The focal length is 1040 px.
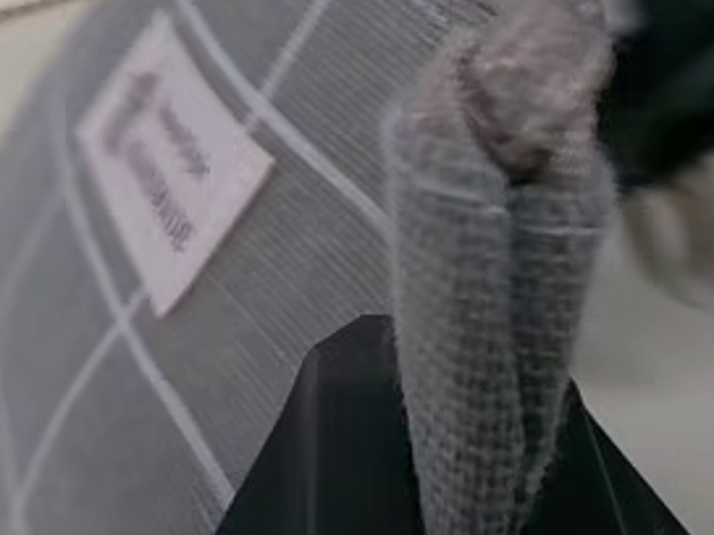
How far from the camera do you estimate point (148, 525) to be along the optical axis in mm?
126

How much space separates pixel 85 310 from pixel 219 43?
4.4 centimetres

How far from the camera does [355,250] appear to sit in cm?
11.3

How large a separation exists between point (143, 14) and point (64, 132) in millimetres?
26

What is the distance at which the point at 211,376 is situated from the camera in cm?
12.4

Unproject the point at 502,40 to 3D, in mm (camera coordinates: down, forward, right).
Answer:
(-14, 63, 9)

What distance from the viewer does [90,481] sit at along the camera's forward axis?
13.9 centimetres

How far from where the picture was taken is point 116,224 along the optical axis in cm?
15.4

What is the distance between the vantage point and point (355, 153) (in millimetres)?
119

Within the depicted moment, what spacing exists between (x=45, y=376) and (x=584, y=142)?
0.12 meters

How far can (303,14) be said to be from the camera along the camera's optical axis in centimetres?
13.6

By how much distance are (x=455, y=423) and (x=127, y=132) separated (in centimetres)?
11.2

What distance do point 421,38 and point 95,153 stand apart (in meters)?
0.07

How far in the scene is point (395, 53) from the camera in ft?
0.39

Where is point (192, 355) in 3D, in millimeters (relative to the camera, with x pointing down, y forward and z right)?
(11, 128, -20)

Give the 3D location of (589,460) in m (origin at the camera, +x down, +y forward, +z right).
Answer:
(0.012, 0.066, 0.015)

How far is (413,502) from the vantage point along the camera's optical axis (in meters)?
0.06

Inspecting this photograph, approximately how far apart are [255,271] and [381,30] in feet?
0.11
